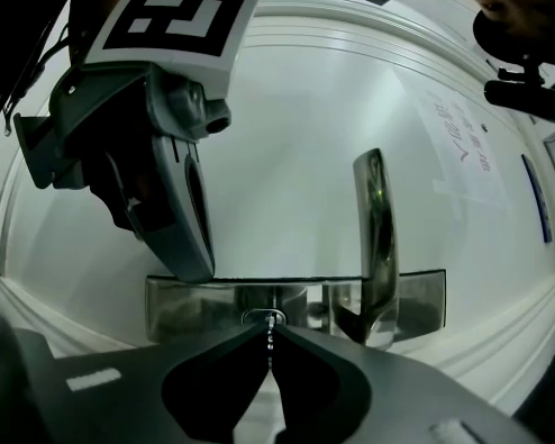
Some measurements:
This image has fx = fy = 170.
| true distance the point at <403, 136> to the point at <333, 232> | 0.185 metres. |
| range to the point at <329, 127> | 0.198 metres. |
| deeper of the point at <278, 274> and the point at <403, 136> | The point at <403, 136>. |
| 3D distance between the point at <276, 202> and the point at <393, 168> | 0.153 metres. |
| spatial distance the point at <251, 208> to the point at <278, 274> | 0.071 metres. |
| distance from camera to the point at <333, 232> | 0.165 metres. |
